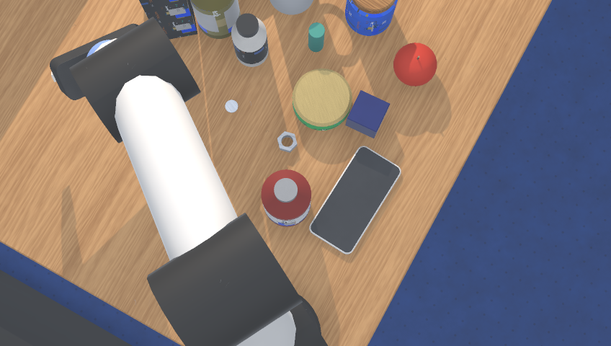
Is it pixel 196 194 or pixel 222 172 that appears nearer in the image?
pixel 196 194

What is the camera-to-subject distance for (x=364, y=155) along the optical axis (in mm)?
1261

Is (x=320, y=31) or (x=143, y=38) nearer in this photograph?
(x=143, y=38)

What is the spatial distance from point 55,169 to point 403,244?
508mm

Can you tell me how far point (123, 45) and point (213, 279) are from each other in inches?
12.49

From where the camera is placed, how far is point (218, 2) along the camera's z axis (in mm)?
1158

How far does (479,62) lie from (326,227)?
1.090 ft

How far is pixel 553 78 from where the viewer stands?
1991 millimetres

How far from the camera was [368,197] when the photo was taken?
125.2 centimetres

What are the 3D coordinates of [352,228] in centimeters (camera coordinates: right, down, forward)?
(6.7, 7.8, 124.4)

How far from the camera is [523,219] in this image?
6.359 feet

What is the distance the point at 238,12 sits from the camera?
1.262m

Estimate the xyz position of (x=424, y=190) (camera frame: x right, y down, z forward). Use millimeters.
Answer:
(171, 25, 1262)

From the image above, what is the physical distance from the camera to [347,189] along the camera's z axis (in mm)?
1253

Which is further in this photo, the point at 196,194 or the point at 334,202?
the point at 334,202

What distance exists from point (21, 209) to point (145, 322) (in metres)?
0.240

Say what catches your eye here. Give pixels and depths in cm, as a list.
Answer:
- nut (284, 135): 126.1 cm

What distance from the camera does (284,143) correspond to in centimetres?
127.2
